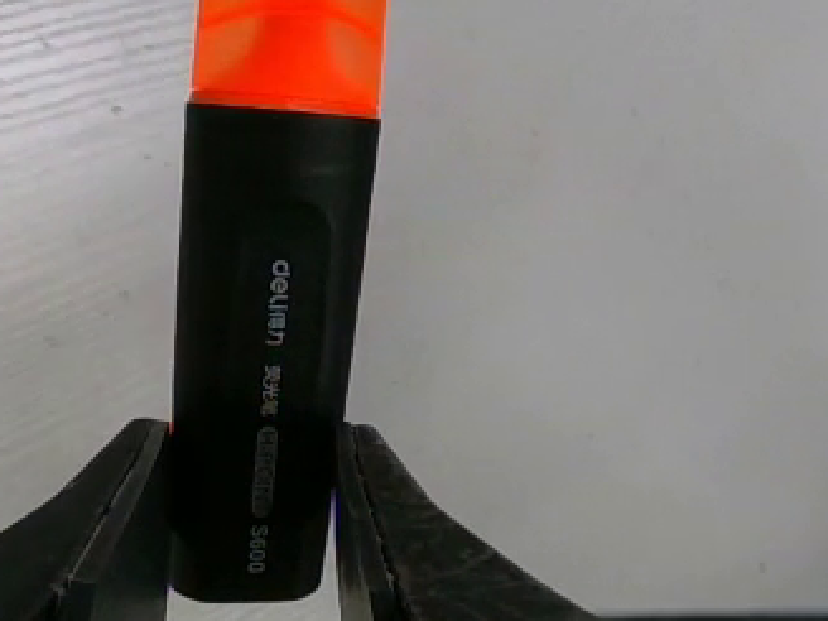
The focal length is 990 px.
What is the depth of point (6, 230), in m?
0.251
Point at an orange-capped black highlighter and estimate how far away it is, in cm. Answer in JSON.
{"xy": [281, 119], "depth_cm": 13.2}
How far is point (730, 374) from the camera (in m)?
0.377
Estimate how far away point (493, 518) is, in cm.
31.6
